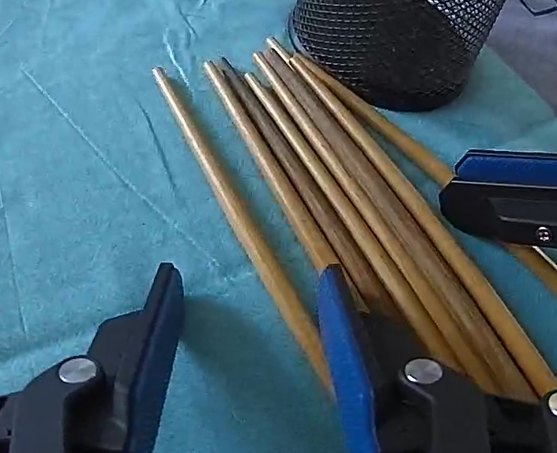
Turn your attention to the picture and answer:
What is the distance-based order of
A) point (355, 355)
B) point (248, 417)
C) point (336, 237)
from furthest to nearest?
point (336, 237)
point (248, 417)
point (355, 355)

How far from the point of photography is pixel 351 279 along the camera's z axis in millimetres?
130

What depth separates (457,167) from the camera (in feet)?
0.492

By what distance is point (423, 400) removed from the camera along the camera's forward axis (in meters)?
0.074

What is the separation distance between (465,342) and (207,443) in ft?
0.229

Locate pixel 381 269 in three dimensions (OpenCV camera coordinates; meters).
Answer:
(0.028, 0.012, 0.129)

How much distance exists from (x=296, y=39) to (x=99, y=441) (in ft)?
0.522

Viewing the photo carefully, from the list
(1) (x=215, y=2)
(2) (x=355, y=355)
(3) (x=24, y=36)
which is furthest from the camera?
(1) (x=215, y=2)

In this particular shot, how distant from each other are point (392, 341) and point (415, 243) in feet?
0.159

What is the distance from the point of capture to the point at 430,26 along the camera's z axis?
0.141 m

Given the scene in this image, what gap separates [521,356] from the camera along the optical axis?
11.7 centimetres

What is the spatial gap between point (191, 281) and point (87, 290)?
0.094 ft

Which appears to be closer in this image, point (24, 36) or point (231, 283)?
point (231, 283)

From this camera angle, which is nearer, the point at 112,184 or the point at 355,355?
the point at 355,355

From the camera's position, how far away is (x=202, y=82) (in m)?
0.166

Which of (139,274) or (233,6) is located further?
(233,6)

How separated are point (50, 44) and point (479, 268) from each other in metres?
0.173

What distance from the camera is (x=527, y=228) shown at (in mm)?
125

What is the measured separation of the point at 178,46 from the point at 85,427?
147 millimetres

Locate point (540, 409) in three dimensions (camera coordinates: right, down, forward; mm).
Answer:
(45, 33, 71)

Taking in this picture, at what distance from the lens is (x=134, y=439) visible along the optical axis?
69 millimetres

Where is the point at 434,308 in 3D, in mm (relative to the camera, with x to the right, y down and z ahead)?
(41, 22, 122)

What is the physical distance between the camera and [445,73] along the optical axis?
160 mm
